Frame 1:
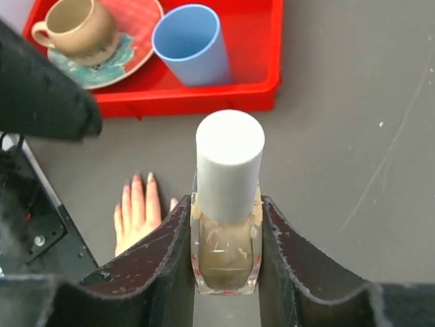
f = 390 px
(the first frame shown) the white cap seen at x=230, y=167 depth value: 89mm.
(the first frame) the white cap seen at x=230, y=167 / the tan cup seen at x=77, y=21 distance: 627mm.
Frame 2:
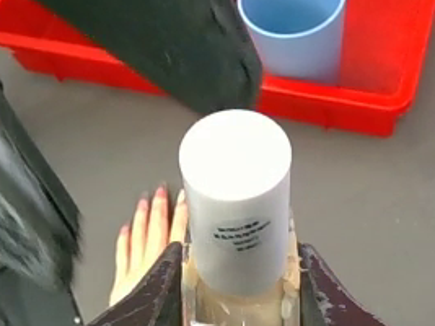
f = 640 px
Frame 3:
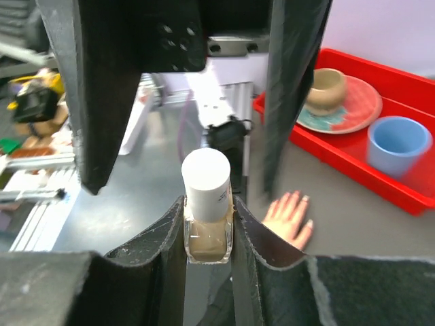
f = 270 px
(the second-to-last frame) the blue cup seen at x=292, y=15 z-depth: 570mm.
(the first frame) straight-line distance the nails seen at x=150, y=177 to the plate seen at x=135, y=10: 323mm.
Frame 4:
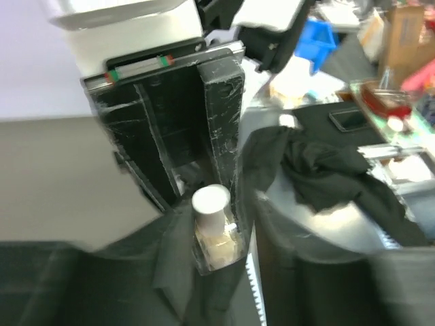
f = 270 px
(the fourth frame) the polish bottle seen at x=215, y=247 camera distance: 151mm.
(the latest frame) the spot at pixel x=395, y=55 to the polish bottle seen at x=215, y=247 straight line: 2865mm.
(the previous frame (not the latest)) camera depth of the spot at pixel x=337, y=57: 707mm.
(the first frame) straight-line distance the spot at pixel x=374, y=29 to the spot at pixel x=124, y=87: 401mm.
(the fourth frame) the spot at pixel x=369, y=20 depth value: 2709mm.
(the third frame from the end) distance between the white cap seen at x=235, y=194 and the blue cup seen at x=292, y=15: 508mm.
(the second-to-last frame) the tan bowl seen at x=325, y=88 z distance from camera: 646mm.
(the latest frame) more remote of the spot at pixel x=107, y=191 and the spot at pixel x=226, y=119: The spot at pixel x=107, y=191.
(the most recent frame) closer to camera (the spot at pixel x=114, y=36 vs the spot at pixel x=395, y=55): The spot at pixel x=114, y=36.
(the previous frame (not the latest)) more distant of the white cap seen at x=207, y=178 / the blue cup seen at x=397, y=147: The blue cup.
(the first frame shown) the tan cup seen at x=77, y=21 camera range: 626mm.
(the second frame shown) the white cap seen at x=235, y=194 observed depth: 84mm.
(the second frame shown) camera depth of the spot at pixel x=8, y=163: 79mm.
